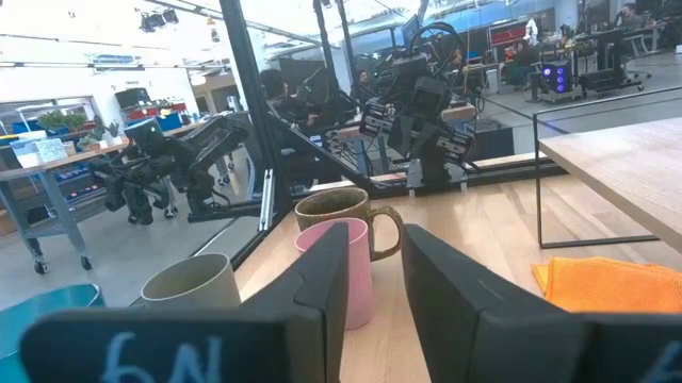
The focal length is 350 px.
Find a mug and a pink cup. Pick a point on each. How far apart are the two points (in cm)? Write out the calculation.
Mug: at (205, 290), depth: about 29.3 cm
Pink cup: at (360, 290), depth: about 38.2 cm
Gap across the image: about 13.8 cm
Depth gap = 38.2 - 29.3 = 8.9 cm
Total distance = sqrt(gap across the image^2 + depth gap^2) = sqrt(13.8^2 + 8.9^2) = 16.4 cm
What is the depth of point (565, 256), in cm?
43.3
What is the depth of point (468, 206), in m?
0.637
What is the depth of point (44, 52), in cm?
406.7
